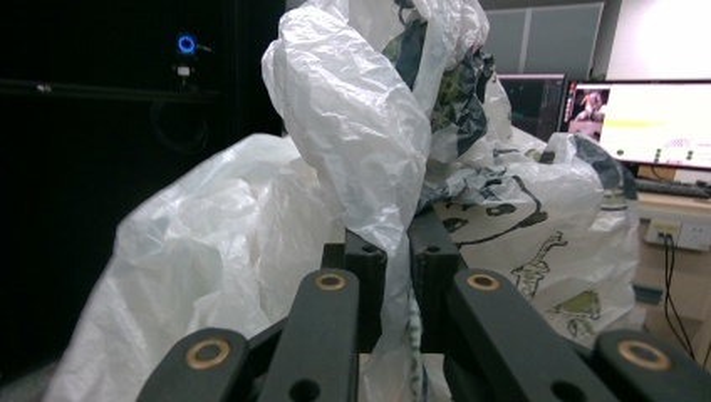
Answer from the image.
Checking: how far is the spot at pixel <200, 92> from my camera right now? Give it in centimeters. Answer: approximately 148.5cm
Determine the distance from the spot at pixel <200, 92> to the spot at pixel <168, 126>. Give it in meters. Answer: approximately 0.186m
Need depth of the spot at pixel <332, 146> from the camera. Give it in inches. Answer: approximately 3.8in
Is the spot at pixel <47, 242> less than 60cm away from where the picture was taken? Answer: no
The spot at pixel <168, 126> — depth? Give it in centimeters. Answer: approximately 145.4cm
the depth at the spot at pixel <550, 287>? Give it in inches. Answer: approximately 6.0in
